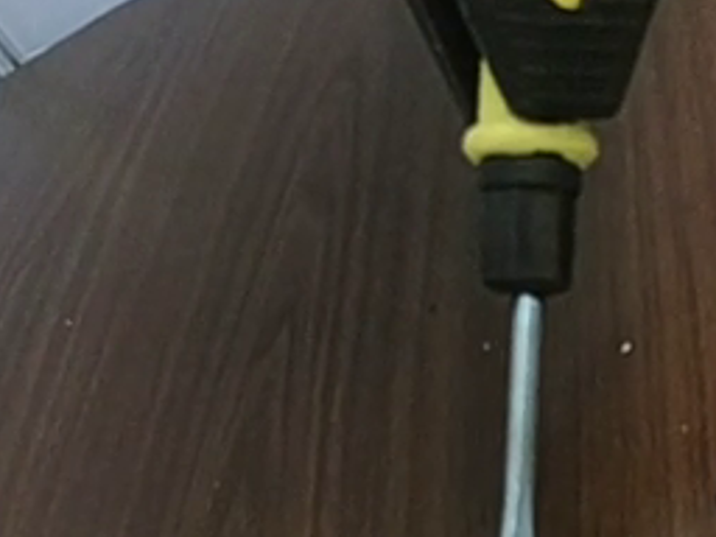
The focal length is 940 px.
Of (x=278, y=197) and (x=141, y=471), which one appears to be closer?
(x=141, y=471)

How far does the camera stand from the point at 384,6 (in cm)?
43.6

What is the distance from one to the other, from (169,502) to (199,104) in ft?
0.809

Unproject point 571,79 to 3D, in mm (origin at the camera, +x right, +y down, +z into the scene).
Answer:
(28, -26, 122)

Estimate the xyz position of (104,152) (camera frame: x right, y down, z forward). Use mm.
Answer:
(-142, -64, 513)

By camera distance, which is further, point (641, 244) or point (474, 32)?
point (641, 244)

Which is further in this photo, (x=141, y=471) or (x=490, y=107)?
(x=141, y=471)

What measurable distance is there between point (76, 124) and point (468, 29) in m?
0.481

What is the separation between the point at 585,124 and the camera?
5.01 inches

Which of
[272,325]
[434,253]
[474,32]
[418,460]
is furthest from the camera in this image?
[272,325]

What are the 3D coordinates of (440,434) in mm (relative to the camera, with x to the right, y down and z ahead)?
(22, 44, 246)

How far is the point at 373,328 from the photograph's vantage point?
0.288m

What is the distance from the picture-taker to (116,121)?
533mm

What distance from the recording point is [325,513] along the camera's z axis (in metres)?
0.251

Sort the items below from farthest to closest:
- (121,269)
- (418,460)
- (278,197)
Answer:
(121,269) → (278,197) → (418,460)

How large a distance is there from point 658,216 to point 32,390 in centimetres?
27.1

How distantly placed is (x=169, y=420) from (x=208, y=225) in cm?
10.0

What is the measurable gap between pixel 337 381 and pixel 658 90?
13.8 cm

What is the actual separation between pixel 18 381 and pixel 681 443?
0.301m

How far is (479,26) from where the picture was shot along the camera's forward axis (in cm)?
12.3

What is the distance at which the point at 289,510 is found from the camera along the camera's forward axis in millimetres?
259

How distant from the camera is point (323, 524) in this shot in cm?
24.9

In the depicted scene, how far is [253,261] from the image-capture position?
1.157ft
